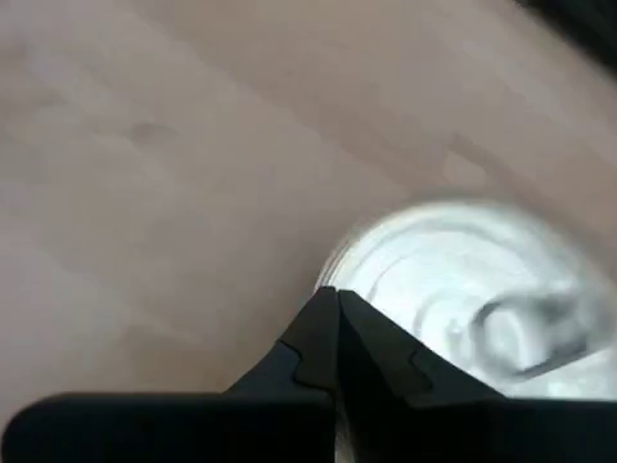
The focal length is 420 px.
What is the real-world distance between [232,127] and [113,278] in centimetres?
6.6

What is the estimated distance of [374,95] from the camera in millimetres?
179

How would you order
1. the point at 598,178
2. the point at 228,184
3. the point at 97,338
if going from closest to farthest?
the point at 97,338 < the point at 228,184 < the point at 598,178

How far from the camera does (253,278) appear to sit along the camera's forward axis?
0.460 ft

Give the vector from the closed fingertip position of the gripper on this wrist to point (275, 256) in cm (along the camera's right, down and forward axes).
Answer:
(-2.0, -1.0, 3.6)

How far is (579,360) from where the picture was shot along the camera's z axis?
0.589 feet

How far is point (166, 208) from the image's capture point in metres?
0.136

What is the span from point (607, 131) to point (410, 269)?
160 mm

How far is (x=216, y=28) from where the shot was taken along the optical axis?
16.0 cm

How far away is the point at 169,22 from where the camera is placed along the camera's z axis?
153 millimetres

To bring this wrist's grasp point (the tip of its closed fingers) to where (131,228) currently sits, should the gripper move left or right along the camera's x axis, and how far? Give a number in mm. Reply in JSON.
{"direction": "left", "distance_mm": 65}

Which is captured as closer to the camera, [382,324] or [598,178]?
[382,324]

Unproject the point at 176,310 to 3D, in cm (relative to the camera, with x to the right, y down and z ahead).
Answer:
(-4.1, 2.5, 12.9)

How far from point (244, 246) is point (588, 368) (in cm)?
15.8

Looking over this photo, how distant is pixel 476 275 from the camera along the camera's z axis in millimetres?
170

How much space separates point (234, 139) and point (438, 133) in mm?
92

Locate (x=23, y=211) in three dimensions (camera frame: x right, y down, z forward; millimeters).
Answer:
(-85, -6, 121)

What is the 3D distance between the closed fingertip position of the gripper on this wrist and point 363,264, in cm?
4.7

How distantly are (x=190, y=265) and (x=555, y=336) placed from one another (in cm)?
15.4

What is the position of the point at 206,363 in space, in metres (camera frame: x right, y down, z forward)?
(-0.032, 0.041, 0.128)

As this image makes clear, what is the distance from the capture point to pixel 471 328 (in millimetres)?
163

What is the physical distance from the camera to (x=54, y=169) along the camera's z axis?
12.7 cm

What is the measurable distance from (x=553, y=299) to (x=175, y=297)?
15.8 centimetres

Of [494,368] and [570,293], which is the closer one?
[494,368]

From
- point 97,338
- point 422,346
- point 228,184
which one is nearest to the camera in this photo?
point 422,346

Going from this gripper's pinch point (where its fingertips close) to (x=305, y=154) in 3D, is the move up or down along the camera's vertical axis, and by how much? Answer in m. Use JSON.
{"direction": "up", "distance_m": 0.048}
